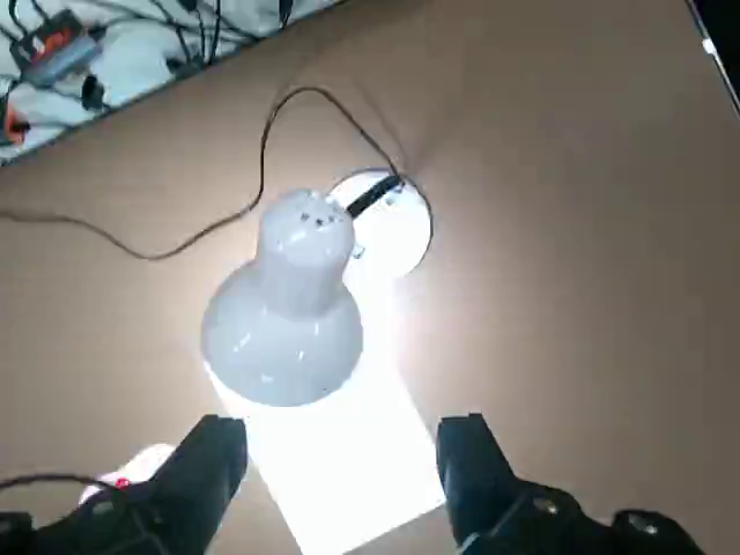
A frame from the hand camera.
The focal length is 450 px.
Check: the point at <428, 424> nearer than 89 centimetres to camera?

Yes

Camera-to-point at <697, 224> range (centimeters)? Leave out the unit.

56.7

What's the camera depth reading for the point at <167, 206> (centimeters)? Leave out the unit.

56.5

Can you tell how far the point at <15, 278> is from the camera (centimeters)? Leave out the unit.

56.3

